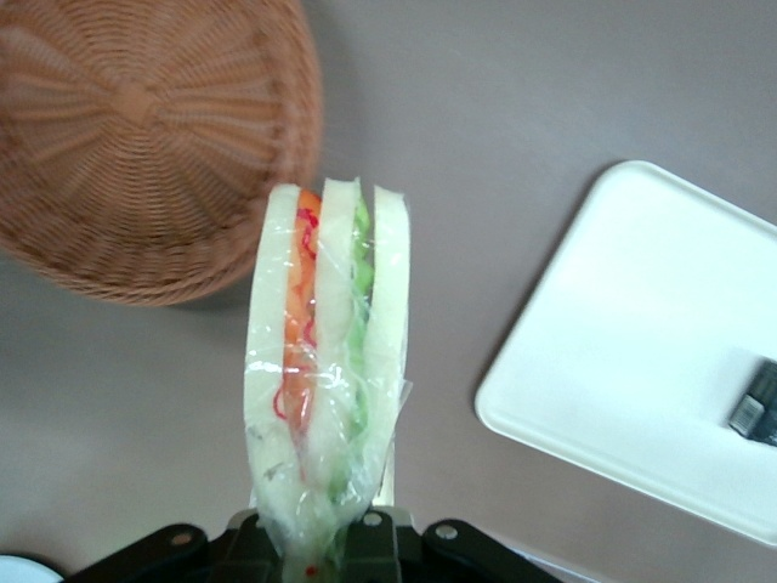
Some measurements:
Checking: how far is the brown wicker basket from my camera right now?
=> about 0.367 m
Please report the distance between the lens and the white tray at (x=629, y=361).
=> about 0.424 m
